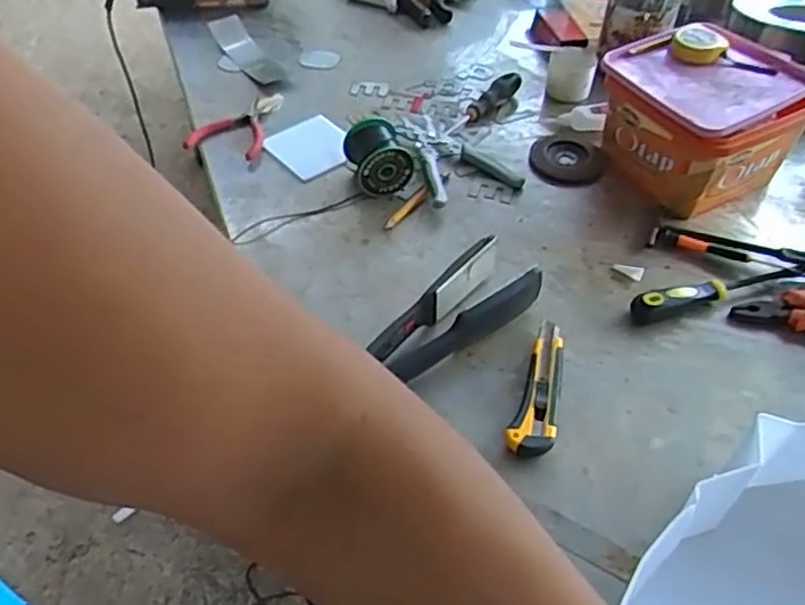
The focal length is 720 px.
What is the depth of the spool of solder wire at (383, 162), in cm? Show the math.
Edges: (362, 119), (395, 193)
True span ≈ 10.2 cm
Span in the image = √((395 − 362)² + (193 − 119)²) = 81 px
Depth = focal length × true span / span in the image = 720 × 10.2 / 81 = 90.7 cm
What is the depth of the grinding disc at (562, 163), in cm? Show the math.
Edges: (529, 151), (605, 170)
True span ≈ 10.4 cm
Span in the image = √((605 − 529)² + (170 − 151)²) = 78 px
Depth = focal length × true span / span in the image = 720 × 10.4 / 78 = 96.0 cm
